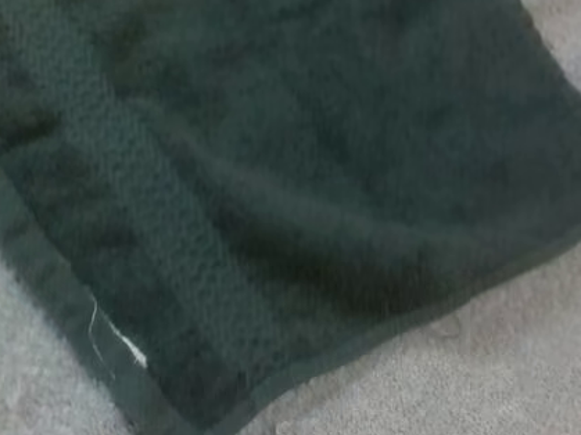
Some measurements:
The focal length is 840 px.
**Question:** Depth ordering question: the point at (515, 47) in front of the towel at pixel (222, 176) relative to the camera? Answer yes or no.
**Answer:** no

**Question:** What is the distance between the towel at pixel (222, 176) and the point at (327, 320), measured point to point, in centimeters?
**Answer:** 6 centimeters

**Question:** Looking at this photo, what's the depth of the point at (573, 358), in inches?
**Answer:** 13 inches

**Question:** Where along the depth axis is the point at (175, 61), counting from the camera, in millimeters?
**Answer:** 318 millimeters

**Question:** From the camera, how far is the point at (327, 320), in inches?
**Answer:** 12 inches

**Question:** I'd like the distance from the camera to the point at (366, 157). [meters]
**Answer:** 0.33 meters

